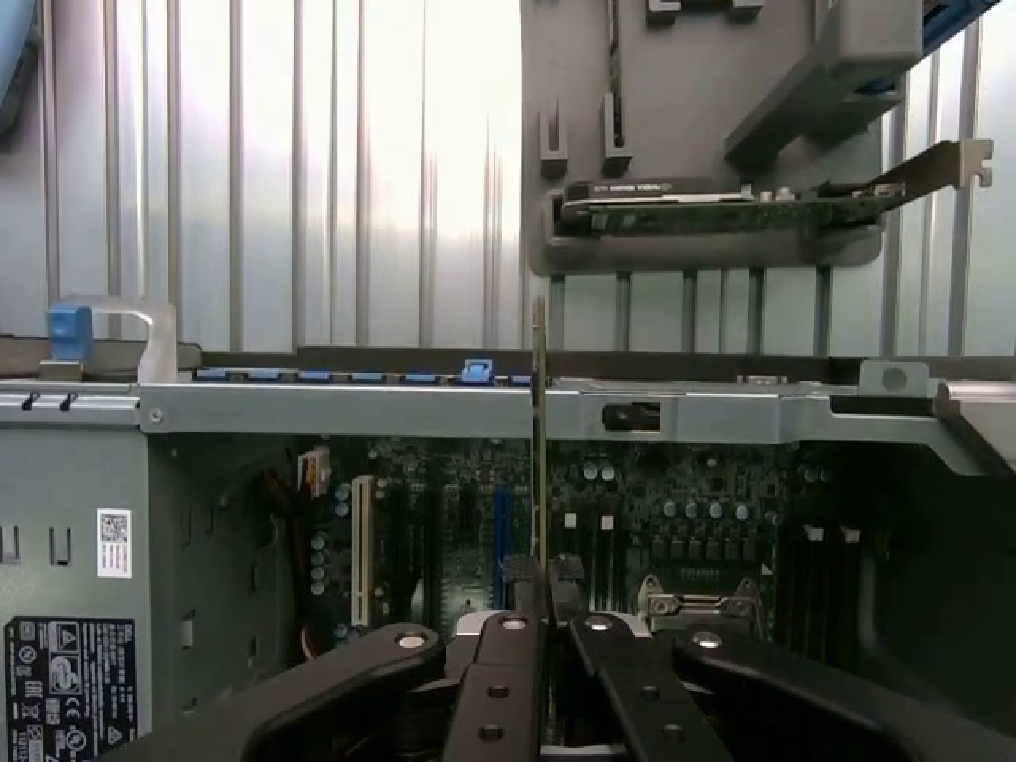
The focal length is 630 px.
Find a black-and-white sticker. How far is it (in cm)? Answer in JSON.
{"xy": [111, 519], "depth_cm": 22.6}
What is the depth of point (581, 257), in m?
0.37
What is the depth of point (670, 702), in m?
0.08
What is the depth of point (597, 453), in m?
0.36
